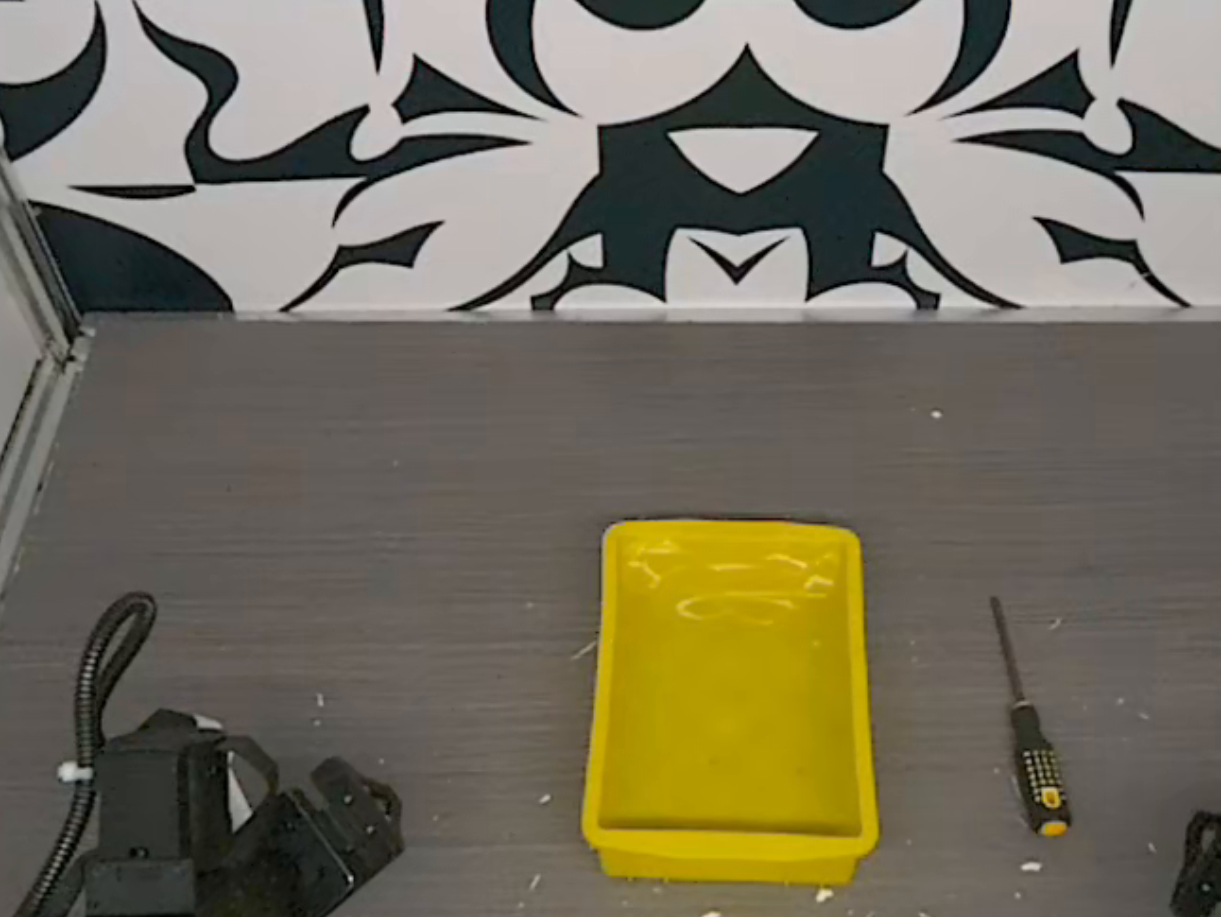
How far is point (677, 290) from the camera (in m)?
1.270
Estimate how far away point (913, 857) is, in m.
0.934
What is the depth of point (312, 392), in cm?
126.5
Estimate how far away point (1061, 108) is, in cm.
114.1
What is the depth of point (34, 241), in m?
1.205
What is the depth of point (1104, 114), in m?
1.131
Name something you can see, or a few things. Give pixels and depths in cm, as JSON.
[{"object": "black yellow screwdriver", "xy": [1044, 781], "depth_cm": 93.4}, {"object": "yellow plastic bin", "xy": [728, 651], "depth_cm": 102.1}]
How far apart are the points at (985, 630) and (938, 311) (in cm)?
34.8
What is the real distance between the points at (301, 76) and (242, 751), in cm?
60.0
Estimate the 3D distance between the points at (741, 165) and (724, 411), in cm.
20.1
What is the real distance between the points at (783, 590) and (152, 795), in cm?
51.2
